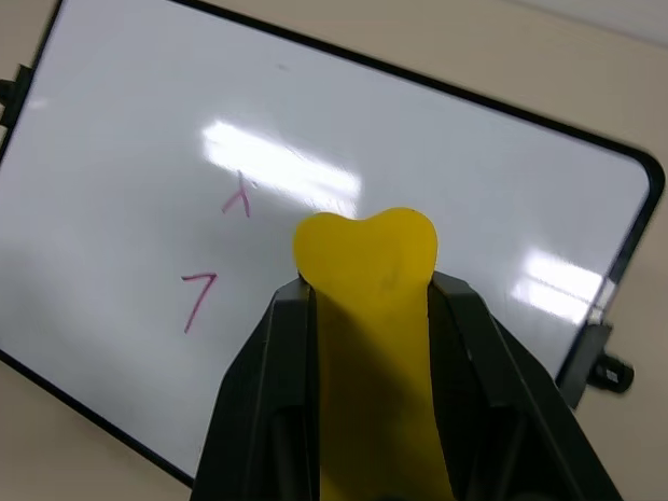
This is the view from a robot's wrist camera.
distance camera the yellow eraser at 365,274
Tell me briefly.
About 9.1 cm.
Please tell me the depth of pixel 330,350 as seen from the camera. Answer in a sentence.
That's 9.1 cm.
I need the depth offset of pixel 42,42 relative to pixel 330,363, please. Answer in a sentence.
Pixel 42,42 sits 12.0 cm further back.
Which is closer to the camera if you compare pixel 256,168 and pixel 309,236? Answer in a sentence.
That would be pixel 309,236.
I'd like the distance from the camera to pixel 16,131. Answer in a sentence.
It's 21.3 cm away.
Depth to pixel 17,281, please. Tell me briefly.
Depth: 20.8 cm.
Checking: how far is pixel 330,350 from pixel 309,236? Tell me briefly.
Looks like 2.5 cm.
